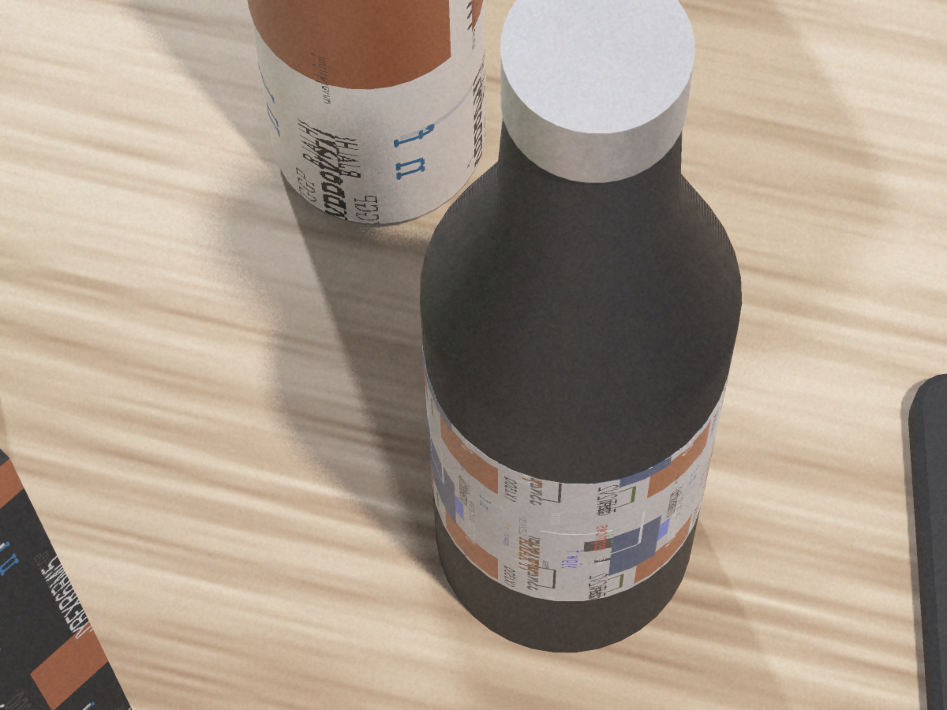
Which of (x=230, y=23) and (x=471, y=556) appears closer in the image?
(x=471, y=556)

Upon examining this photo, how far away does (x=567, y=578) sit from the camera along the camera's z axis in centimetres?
56.4

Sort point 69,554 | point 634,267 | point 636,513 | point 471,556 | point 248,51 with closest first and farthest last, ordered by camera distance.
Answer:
1. point 634,267
2. point 636,513
3. point 471,556
4. point 69,554
5. point 248,51

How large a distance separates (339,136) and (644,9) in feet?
0.667

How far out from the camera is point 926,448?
0.621 metres

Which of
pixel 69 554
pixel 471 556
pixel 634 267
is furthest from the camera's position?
pixel 69 554

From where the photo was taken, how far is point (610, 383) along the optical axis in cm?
47.7

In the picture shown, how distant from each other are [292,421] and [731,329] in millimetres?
172

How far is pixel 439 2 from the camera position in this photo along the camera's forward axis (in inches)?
22.28

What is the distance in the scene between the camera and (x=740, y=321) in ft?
2.123

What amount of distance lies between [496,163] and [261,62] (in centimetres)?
14.5

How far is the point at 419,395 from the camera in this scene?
64.0cm

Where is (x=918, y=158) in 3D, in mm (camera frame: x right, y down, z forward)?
(110, -48, 663)

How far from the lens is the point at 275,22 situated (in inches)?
22.67

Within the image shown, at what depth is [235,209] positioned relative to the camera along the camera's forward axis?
0.660 metres

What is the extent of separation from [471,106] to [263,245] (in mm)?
67

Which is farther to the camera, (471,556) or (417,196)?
(417,196)

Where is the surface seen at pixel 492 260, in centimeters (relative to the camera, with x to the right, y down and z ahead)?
(0.3, -1.6, 46.7)

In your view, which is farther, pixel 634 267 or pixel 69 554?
pixel 69 554

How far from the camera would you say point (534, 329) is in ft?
1.539

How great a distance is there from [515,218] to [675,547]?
14.7cm

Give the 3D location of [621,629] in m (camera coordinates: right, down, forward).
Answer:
(0.033, 0.062, 0.608)

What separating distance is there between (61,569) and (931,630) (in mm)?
220
